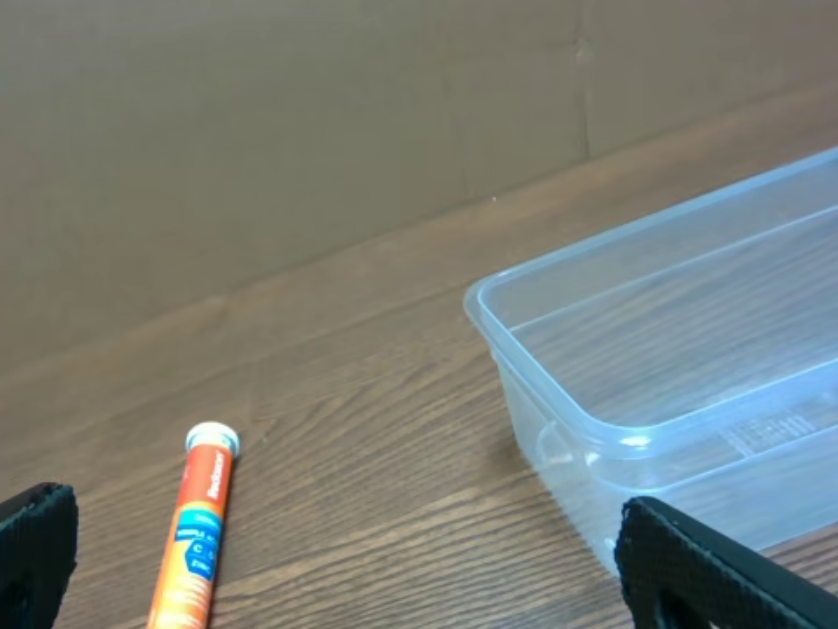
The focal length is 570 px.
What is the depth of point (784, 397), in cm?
17.8
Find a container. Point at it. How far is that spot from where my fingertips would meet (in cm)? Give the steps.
Where the fingertips would meet: at (341, 517), depth ≈ 9.5 cm
Container: at (695, 338), depth ≈ 35.2 cm
Ahead = object depth − fingertip depth = 35.2 − 9.5 = 25.7 cm
Right of the fingertips ≈ 21.9 cm
Down from the fingertips ≈ -2.1 cm
Distance = √(ahead² + right² + down²) = √(25.7² + 21.9² + (-2.1)²) = 33.8 cm
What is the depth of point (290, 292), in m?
0.57
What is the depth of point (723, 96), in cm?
63.6
